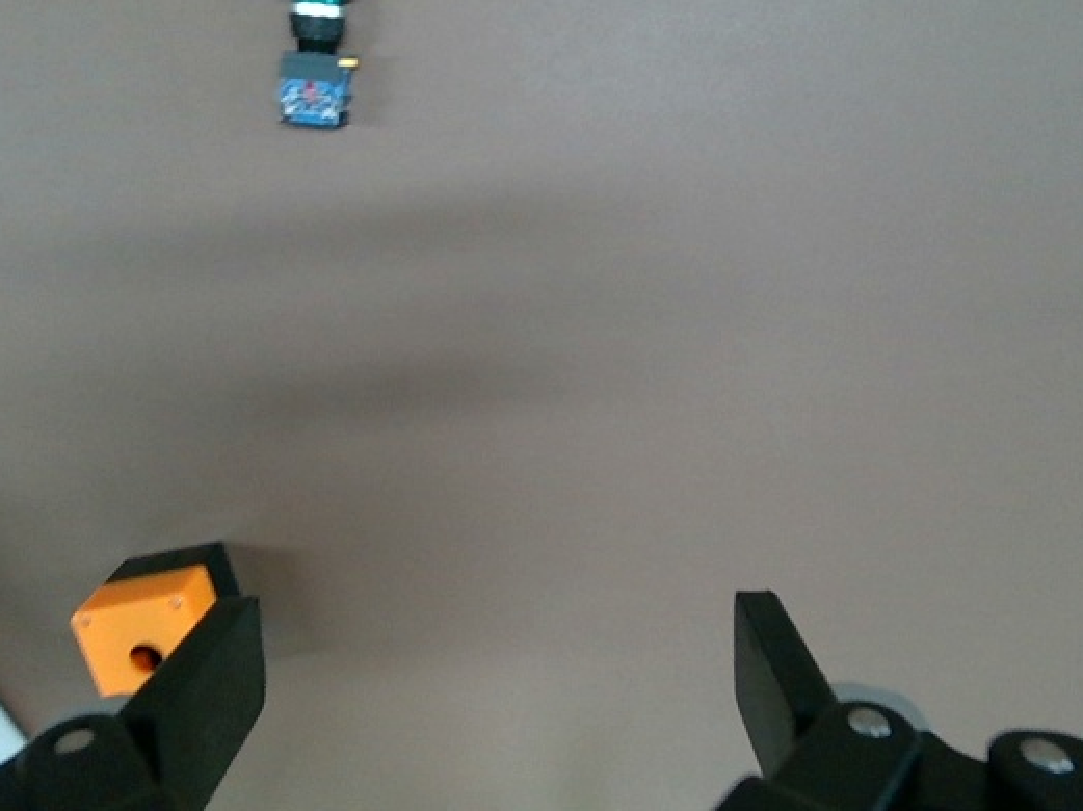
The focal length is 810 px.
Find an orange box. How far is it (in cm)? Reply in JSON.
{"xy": [134, 622], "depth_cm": 48.6}
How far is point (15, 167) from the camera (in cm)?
48.2
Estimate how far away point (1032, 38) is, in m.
0.469
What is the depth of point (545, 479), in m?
0.534
